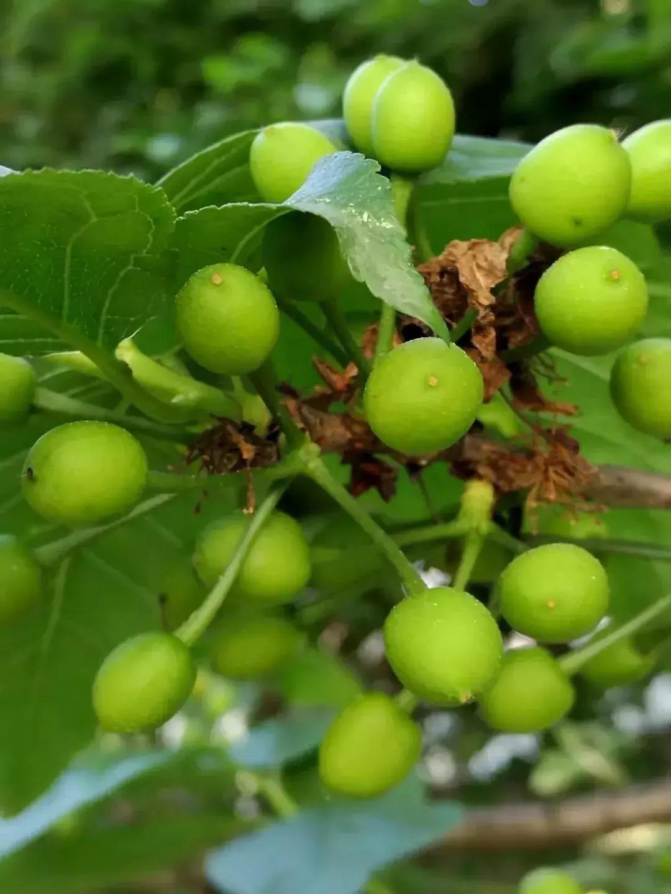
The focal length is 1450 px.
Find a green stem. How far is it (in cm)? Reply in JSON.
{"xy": [230, 572], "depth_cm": 13.2}
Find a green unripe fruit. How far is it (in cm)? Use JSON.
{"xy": [84, 473], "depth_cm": 12.4}
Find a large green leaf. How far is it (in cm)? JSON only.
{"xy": [346, 213], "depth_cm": 11.4}
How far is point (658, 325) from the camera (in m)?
0.17
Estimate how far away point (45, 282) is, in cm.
12.5
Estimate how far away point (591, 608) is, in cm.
13.5
